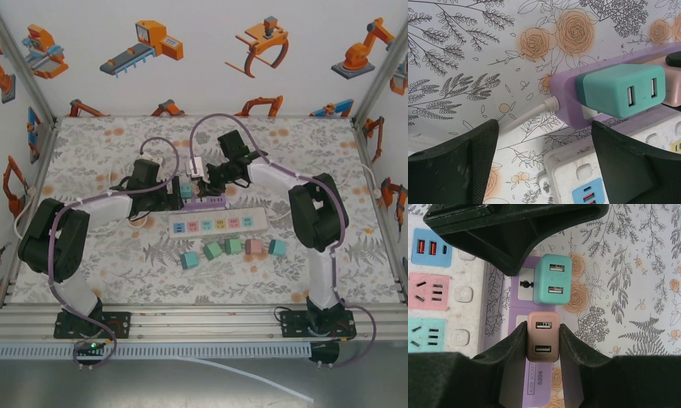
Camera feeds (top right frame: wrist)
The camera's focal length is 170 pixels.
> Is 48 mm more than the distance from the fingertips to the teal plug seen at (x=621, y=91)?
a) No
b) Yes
a
